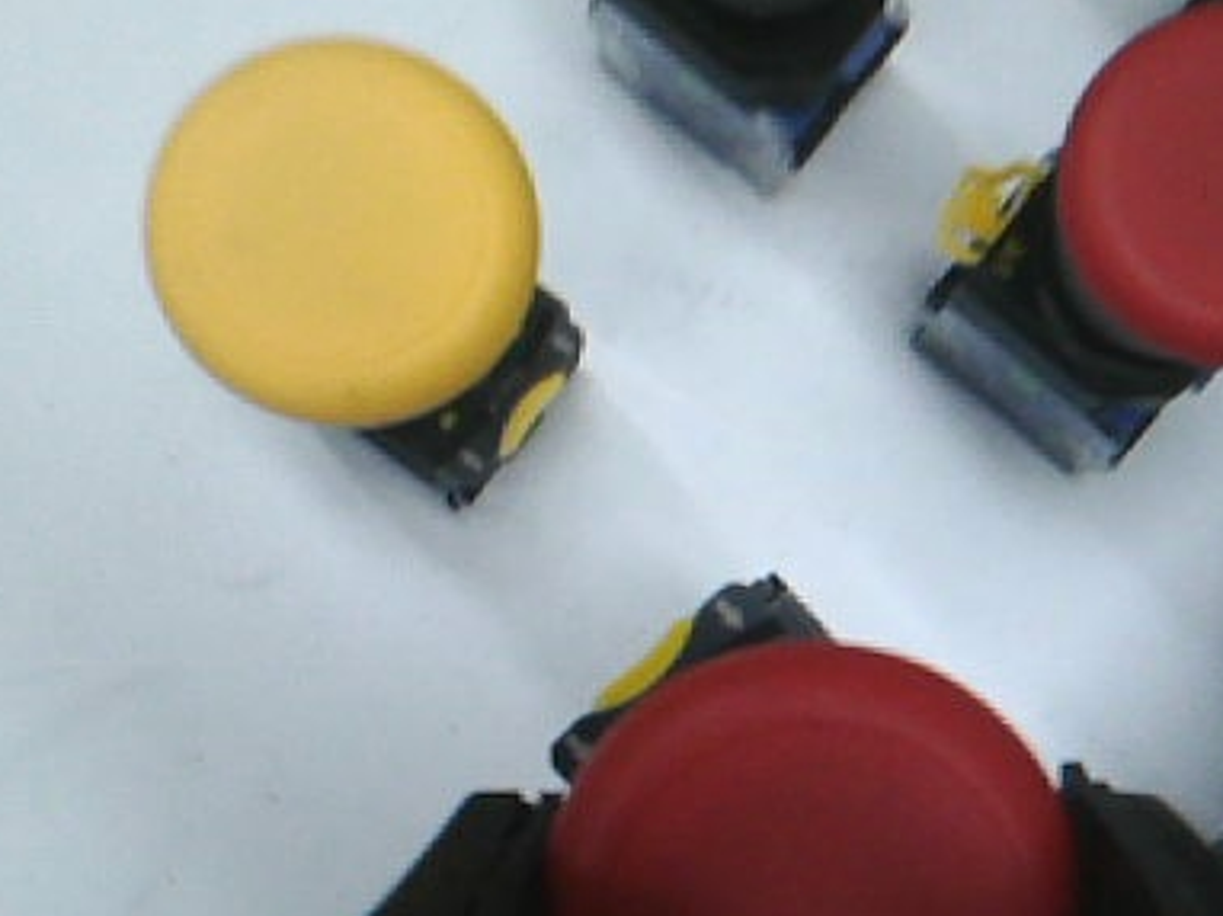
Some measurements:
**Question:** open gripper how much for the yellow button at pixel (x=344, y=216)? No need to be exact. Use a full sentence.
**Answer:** The yellow button at pixel (x=344, y=216) is approximately 4cm in width.

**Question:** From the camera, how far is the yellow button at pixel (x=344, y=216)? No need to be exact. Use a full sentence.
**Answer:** Measured from the camera, the yellow button at pixel (x=344, y=216) is 16cm away.

